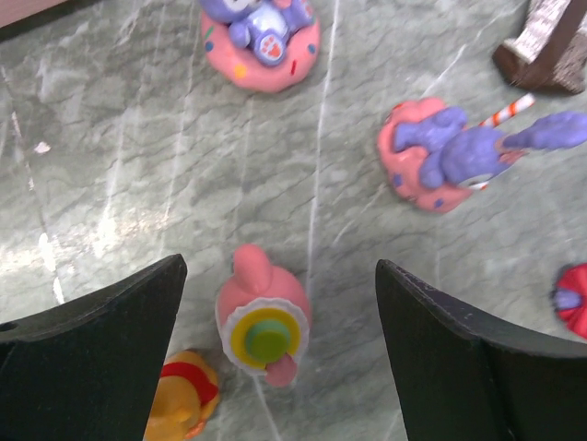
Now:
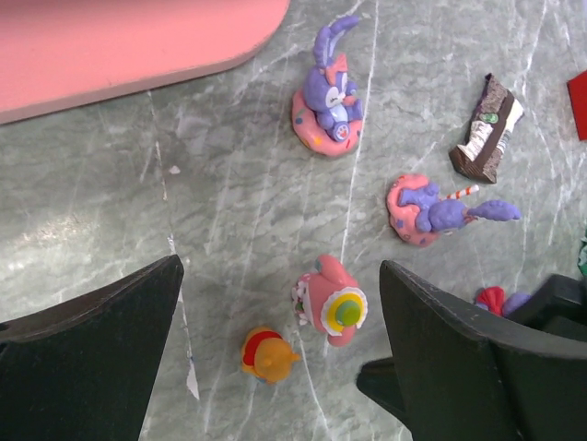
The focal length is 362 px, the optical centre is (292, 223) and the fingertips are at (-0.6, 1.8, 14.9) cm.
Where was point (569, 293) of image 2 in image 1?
out of view
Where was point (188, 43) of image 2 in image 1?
out of view
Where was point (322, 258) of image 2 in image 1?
[236, 255]
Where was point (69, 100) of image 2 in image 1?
out of view
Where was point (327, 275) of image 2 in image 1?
[240, 280]
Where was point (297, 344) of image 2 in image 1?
[246, 372]
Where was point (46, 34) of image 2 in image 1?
out of view
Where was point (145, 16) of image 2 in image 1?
out of view
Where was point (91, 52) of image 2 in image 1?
out of view
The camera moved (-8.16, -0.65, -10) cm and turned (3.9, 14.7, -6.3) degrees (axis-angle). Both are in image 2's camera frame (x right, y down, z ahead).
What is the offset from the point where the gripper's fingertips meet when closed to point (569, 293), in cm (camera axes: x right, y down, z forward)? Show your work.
Same point in image 1: out of view, so can't triangulate
Depth ≈ 14.9 cm
Right of the camera ≈ 11.6 cm
Down from the camera ≈ 2.9 cm
Offset = (right, down, depth) - fingertips = (11.6, 2.9, 14.9) - (-0.6, 1.8, 14.9) = (12.2, 1.1, 0.0) cm
Is that point where the fingertips would close? no
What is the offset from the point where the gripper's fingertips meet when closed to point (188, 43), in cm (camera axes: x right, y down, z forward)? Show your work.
Same point in image 1: out of view, so can't triangulate
Depth ≈ 22.7 cm
Right of the camera = (x - centre x) * depth / focal length = (188 - 292) * 22.7 / 362 = -6.5 cm
Down from the camera = (y - centre y) * depth / focal length = (43 - 223) * 22.7 / 362 = -11.3 cm
Offset = (right, down, depth) - fingertips = (-6.5, -11.3, 22.7) - (-0.6, 1.8, 14.9) = (-5.9, -13.1, 7.8) cm
Is that point where the fingertips would close? no
